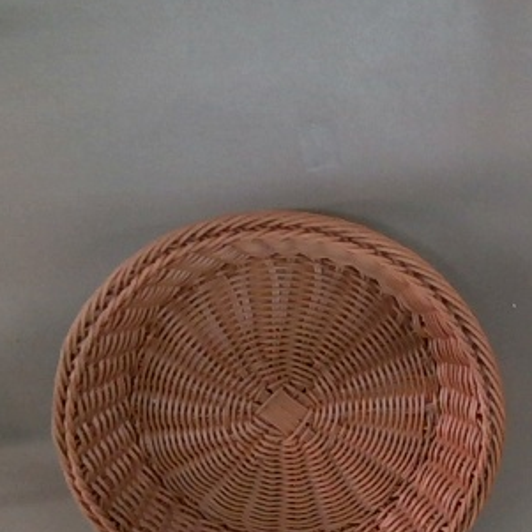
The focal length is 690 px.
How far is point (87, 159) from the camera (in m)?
0.458
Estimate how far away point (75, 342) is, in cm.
43.0
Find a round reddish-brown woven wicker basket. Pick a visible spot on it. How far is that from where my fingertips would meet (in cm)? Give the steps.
Where the fingertips would meet: pixel (318, 516), depth ≈ 16.3 cm
Round reddish-brown woven wicker basket: pixel (280, 419), depth ≈ 49.6 cm
Forward = object depth − fingertip depth = 49.6 − 16.3 = 33.3 cm
Right of the fingertips ≈ -5.2 cm
Down from the fingertips ≈ 3.7 cm
Distance = √(forward² + right² + down²) = √(33.3² + (-5.2)² + 3.7²) = 33.9 cm
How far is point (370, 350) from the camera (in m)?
0.485
